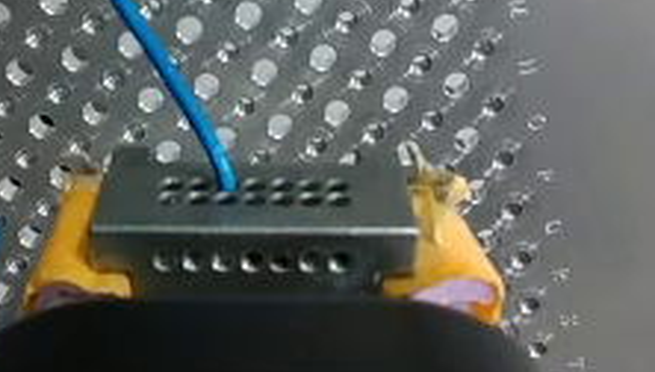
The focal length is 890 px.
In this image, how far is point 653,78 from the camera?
328 millimetres

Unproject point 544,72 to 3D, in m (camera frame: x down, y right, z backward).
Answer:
(-0.041, 0.077, -0.326)

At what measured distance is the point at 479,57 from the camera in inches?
12.70

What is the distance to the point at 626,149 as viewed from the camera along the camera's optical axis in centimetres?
34.0

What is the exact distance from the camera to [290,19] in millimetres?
315

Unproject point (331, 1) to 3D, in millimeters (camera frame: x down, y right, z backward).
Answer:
(-65, 2, -313)

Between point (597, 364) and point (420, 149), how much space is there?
126 millimetres

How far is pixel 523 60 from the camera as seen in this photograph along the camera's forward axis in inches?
12.74

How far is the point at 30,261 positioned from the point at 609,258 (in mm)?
224

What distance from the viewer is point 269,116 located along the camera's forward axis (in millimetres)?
331

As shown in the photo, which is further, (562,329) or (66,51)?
(562,329)

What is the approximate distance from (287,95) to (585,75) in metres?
0.107

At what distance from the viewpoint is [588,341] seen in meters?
0.378

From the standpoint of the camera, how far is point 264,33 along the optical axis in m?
0.318

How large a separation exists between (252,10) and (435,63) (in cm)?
6.9

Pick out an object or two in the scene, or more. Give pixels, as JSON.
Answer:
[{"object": "blue cable", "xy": [122, 13]}, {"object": "grey connector", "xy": [249, 222]}]

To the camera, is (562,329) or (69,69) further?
(562,329)
